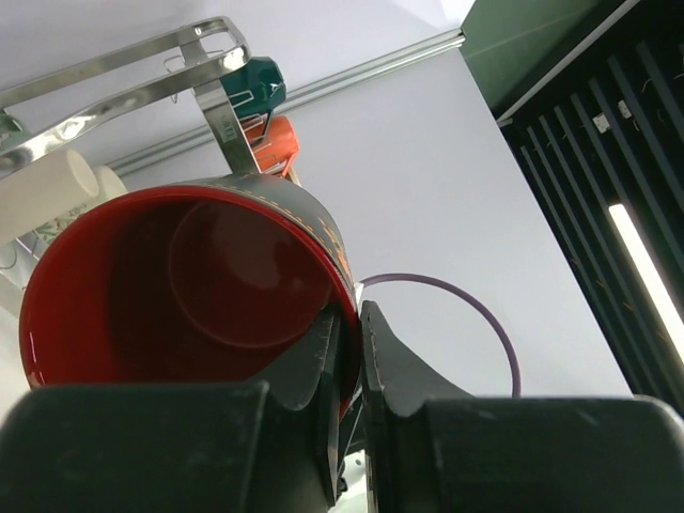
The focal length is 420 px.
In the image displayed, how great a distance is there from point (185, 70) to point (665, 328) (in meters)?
2.579

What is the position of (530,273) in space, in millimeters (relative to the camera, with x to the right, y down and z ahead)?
(410, 36, 932)

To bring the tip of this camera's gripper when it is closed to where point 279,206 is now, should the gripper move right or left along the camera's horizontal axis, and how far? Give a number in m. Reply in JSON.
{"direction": "left", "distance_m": 0.021}

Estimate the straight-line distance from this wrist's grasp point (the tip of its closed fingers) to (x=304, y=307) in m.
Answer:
0.039

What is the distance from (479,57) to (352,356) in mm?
2009

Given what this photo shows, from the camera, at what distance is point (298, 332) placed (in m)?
0.183

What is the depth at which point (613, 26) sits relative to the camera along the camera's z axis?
1713 millimetres

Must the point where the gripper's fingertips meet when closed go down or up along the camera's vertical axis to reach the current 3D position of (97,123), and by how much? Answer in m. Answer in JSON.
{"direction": "up", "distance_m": 0.158}

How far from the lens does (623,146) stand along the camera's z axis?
1.965 meters

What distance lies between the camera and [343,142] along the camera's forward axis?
93.9 centimetres

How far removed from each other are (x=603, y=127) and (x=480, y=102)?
1496 mm

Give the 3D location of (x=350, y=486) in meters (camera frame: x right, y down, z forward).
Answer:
(0.002, 0.217, 0.393)

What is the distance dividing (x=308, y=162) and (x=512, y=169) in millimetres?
467

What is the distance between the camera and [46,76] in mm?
570

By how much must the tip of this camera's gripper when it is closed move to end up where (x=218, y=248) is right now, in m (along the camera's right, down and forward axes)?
(-0.055, -0.023, 0.026)

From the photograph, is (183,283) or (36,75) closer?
(183,283)

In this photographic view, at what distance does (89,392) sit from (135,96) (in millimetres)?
482

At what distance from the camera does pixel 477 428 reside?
3.2cm

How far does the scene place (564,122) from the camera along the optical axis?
2.234 meters

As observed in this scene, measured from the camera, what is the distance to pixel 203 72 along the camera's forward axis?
43.6 cm

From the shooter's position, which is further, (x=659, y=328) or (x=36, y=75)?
(x=659, y=328)

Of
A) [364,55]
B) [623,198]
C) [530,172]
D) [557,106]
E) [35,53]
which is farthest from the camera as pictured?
[530,172]

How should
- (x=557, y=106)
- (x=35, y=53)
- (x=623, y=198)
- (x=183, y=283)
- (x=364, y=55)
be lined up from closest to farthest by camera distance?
(x=183, y=283)
(x=35, y=53)
(x=364, y=55)
(x=623, y=198)
(x=557, y=106)

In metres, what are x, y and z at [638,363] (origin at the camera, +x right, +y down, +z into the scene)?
(1.780, 0.653, 2.524)

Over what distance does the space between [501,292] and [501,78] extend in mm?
1603

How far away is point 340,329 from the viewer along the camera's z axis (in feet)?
0.398

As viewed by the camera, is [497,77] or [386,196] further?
[497,77]
